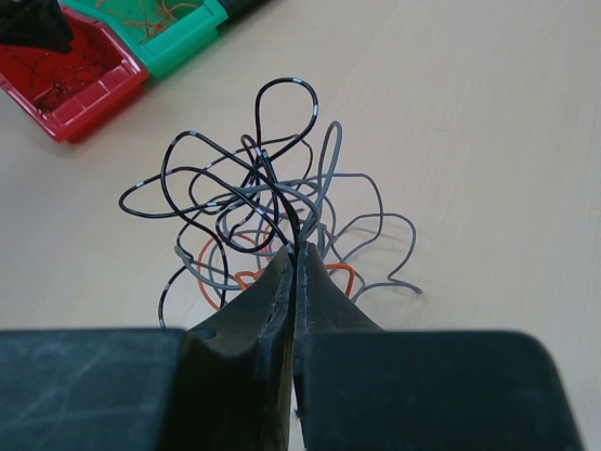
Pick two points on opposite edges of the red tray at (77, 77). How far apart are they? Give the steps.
Real span ≈ 12.0 cm
Edges: (22, 107), (104, 25)
Apparent span = √((104 - 22)² + (107 - 25)²) = 116 px
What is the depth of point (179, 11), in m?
0.559
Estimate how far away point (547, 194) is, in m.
0.289
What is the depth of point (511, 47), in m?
0.391
